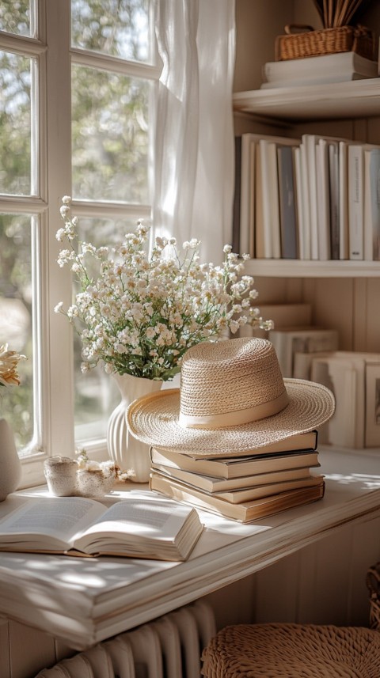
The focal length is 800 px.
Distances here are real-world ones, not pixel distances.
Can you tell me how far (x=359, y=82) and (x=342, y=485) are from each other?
100 cm

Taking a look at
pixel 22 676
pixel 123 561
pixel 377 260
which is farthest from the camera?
pixel 377 260

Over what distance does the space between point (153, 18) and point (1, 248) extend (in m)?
0.75

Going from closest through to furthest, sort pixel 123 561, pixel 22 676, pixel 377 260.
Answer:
pixel 123 561 < pixel 22 676 < pixel 377 260

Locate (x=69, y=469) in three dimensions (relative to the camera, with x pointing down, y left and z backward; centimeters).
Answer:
(27, 25, -166)

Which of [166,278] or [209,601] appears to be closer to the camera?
[166,278]

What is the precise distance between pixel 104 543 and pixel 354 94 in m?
1.30

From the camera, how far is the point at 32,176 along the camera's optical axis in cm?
187

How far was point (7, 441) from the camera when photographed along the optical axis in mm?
1661

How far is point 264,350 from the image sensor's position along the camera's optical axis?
1703 mm

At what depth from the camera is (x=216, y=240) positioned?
2.11m

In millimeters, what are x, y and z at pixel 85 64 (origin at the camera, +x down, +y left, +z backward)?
(-677, 257, -1963)

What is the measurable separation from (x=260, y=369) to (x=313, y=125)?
1088 mm

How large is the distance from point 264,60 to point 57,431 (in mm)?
1274

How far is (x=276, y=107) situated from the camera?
86.1 inches

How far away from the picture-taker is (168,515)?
1484 mm

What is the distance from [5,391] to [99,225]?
0.50m

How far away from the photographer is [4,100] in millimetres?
1799

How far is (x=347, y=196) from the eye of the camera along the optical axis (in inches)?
83.4

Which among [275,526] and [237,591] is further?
[237,591]

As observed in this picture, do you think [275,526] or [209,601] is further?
[209,601]

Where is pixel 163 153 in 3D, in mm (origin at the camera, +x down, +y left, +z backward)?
(-474, 68, -2035)

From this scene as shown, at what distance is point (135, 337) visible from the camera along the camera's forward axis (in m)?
1.74
